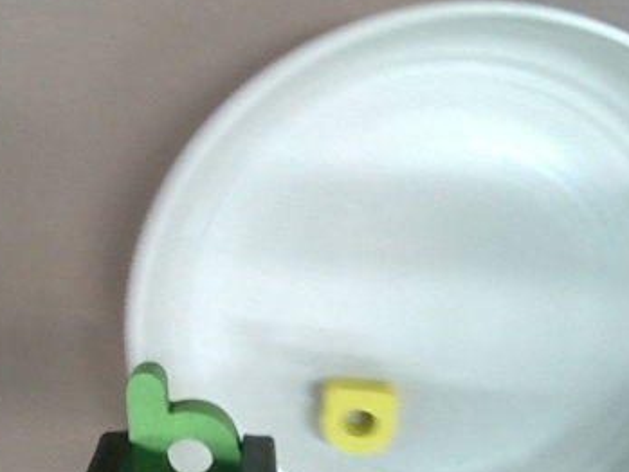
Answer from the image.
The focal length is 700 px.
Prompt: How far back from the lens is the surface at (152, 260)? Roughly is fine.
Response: The surface at (152, 260) sits about 8 inches away.

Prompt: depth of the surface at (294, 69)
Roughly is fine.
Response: Roughly 8 inches from the viewpoint.

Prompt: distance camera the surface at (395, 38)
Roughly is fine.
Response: About 8 inches from the camera.

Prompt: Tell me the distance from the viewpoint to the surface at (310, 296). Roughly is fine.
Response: I'd say 9 inches.

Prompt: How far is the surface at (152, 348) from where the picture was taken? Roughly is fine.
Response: Maybe 8 inches.

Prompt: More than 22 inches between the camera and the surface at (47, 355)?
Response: no

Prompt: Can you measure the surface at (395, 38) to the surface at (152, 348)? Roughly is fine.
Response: About 5 inches, straight-line.

